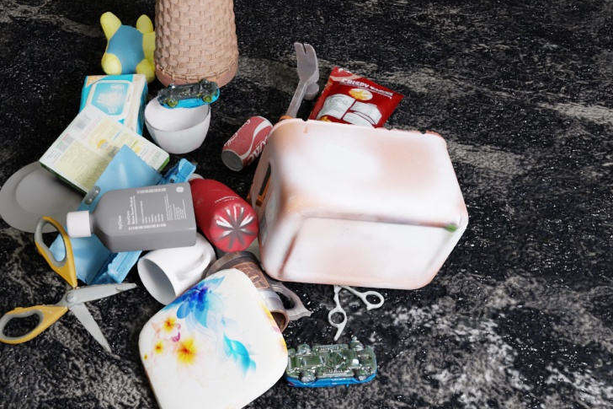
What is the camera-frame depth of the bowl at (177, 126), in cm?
133.5
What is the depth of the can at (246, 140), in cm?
129.6
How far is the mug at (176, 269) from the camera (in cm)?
109.1
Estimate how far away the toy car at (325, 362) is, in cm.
99.2
